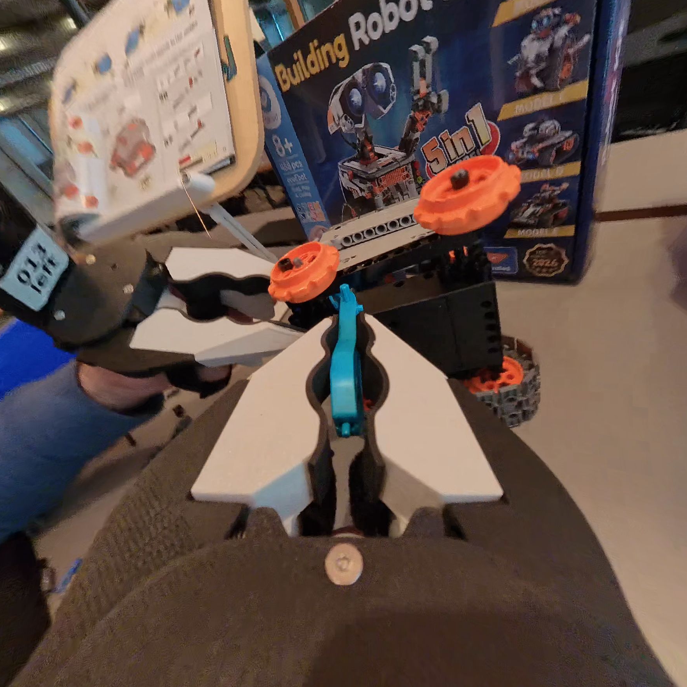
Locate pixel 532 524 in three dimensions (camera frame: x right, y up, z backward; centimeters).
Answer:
(3.5, -3.4, -5.8)

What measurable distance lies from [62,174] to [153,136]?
12.6 centimetres

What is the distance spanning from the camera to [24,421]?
250mm

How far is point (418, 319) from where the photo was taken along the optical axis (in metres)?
0.157

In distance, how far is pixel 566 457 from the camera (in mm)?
173

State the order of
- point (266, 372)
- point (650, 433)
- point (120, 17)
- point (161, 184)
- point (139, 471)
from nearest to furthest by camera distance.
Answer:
point (266, 372)
point (650, 433)
point (139, 471)
point (161, 184)
point (120, 17)

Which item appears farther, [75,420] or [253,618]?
[75,420]

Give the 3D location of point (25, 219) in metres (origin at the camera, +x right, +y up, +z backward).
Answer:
(-0.162, 0.063, -0.164)

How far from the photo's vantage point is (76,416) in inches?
9.87

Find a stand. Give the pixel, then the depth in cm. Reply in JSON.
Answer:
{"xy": [246, 121], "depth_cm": 30.2}

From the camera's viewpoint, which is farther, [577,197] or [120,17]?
[120,17]

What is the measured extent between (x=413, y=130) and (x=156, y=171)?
0.270 meters

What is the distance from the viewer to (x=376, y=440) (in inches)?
2.93

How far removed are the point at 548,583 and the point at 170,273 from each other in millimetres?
214

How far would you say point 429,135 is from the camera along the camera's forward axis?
0.807 feet

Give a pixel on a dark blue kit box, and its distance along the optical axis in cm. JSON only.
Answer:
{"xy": [419, 94], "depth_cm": 23.2}

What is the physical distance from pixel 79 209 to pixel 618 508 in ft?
1.730

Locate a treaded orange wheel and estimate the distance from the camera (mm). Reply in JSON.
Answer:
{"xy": [505, 382], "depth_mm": 175}

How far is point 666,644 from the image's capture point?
11.6 centimetres

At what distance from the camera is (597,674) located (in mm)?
38
